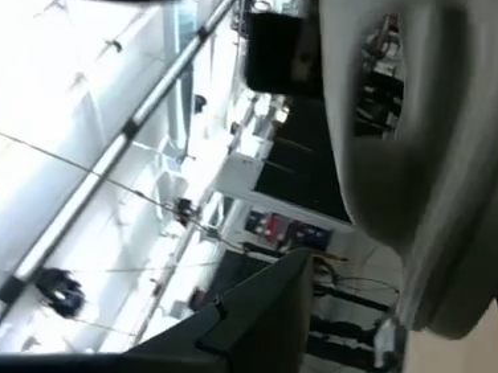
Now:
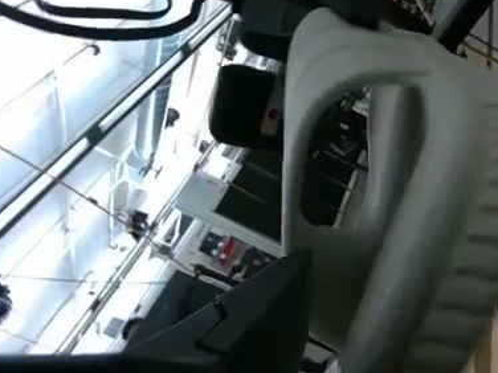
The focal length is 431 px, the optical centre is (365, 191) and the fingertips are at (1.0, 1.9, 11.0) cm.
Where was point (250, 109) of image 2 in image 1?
[280, 56]
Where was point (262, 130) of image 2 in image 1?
[294, 76]
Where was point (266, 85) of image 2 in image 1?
[292, 31]
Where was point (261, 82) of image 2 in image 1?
[287, 29]
